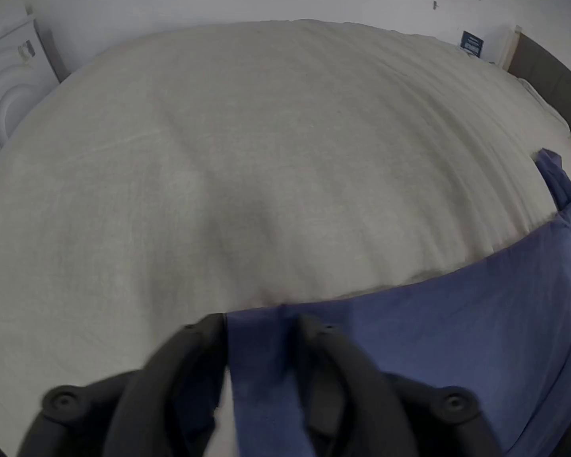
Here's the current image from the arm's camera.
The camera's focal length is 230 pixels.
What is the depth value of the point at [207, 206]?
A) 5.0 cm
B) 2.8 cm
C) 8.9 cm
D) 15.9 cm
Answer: D) 15.9 cm
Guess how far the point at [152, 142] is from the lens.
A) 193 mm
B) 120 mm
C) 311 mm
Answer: A) 193 mm
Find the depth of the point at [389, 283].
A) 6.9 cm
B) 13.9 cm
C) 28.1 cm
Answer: B) 13.9 cm
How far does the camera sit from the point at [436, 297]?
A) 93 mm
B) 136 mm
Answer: B) 136 mm
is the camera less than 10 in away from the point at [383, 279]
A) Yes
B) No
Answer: A) Yes
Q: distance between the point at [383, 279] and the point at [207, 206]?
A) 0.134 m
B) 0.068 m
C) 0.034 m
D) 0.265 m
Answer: A) 0.134 m
